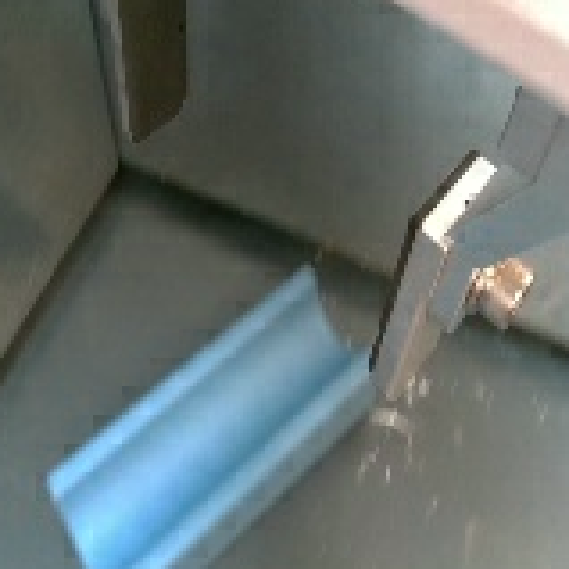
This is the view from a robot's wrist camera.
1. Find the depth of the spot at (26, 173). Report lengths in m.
The spot at (26, 173) sits about 0.202m away.
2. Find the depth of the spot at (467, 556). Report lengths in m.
The spot at (467, 556) sits about 0.175m away.
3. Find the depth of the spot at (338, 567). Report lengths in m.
The spot at (338, 567) sits about 0.170m away.
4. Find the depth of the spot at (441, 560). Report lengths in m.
The spot at (441, 560) sits about 0.174m away.
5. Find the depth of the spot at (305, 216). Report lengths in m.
The spot at (305, 216) sits about 0.220m away.
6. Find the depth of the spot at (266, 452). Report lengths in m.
The spot at (266, 452) sits about 0.163m away.
